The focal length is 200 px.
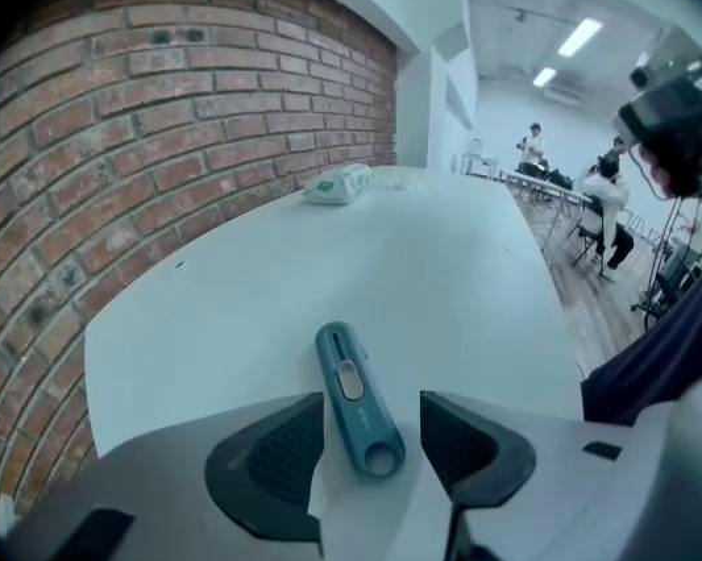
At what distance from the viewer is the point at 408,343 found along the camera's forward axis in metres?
0.140

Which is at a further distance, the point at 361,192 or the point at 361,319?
the point at 361,192

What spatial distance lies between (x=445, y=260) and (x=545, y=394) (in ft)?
0.570

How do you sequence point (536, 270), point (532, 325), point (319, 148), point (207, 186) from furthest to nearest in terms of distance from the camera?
point (319, 148), point (207, 186), point (536, 270), point (532, 325)

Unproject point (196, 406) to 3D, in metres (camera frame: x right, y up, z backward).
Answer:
(-0.113, -0.087, -0.108)

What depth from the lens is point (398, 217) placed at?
13.18 inches

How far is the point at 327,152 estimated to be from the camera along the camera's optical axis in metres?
0.637

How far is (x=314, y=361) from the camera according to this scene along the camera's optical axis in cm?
13.5

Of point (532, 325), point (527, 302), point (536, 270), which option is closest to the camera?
point (532, 325)

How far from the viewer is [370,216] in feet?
1.138

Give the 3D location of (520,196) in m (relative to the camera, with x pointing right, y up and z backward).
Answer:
(3.342, 1.773, -3.047)

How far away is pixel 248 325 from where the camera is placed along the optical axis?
6.53 inches

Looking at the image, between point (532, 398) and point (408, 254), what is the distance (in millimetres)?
193

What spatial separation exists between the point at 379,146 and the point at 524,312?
104.0 centimetres

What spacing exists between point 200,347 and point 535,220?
3875 mm

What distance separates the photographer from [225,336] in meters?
0.158

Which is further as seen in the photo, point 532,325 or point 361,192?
point 361,192

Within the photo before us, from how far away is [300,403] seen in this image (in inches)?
2.99

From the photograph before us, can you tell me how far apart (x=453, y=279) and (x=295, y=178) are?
553mm

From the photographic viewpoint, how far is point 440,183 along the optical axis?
57.4 centimetres

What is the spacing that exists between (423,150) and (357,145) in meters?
0.475

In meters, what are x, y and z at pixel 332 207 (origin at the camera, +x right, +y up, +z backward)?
(-0.039, 0.151, -0.401)
